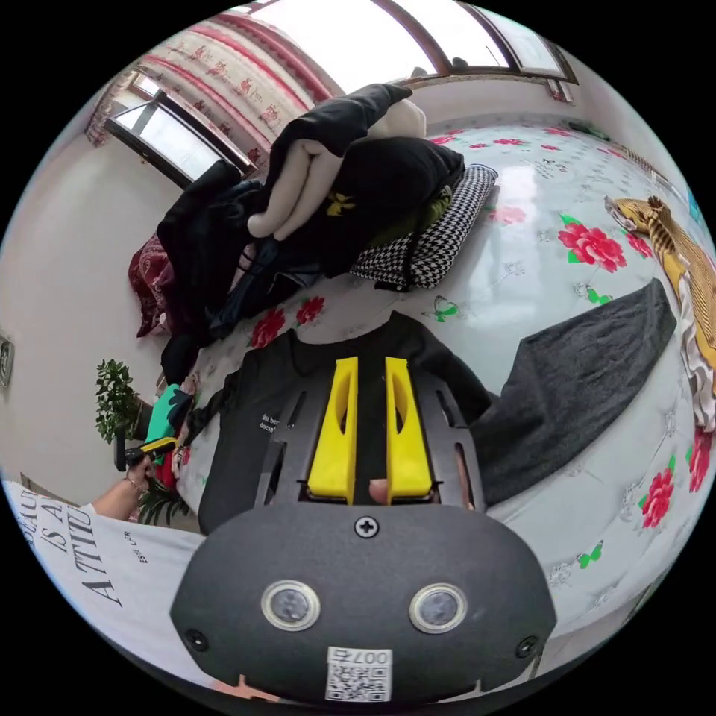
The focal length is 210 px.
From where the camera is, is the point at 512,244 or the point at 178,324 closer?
the point at 512,244

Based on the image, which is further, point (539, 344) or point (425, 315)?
point (425, 315)

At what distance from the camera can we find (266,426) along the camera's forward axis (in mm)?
349

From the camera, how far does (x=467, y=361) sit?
229mm

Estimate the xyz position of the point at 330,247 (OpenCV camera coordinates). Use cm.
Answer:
(-5.1, -20.8, 33.5)

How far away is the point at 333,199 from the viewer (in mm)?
266

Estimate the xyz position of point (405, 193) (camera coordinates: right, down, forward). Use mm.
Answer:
(63, -235, 226)

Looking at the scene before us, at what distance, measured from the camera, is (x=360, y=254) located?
1.091 ft

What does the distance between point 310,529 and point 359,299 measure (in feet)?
1.19

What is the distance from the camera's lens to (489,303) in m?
0.24

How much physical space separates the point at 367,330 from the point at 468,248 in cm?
22.6

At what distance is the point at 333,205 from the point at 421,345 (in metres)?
0.26

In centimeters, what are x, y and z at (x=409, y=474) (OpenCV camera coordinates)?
(1.6, 3.5, 6.1)

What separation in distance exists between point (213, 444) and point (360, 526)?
1.855 ft

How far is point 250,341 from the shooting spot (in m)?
0.53

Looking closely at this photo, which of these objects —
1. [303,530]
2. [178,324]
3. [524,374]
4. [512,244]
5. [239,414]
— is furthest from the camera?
[178,324]

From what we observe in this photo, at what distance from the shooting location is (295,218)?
29.1 cm

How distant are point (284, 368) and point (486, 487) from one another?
0.37 meters

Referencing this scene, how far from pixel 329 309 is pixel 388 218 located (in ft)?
0.66

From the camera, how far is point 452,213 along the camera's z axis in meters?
0.25

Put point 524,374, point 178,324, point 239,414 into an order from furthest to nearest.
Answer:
point 178,324, point 239,414, point 524,374

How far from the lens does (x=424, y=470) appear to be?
6.2cm
